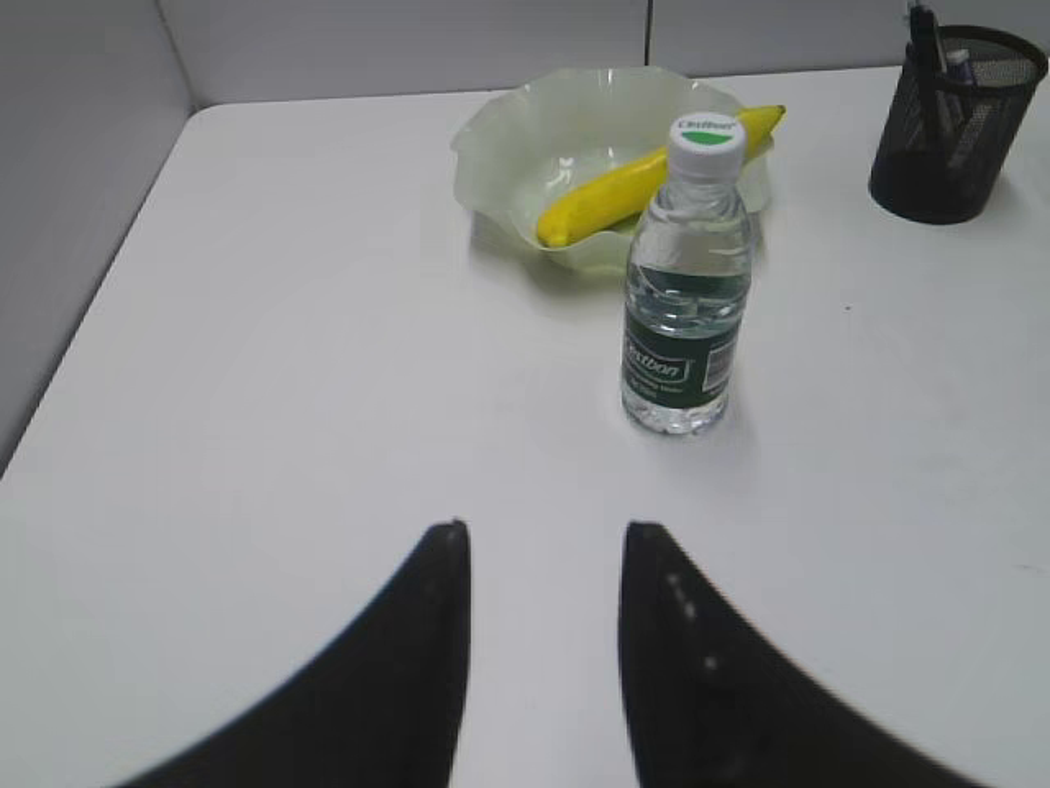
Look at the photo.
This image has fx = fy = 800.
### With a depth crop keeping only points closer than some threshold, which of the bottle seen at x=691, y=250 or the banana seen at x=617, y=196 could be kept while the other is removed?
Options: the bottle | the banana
the bottle

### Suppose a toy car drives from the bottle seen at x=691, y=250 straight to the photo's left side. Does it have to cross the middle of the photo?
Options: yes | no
yes

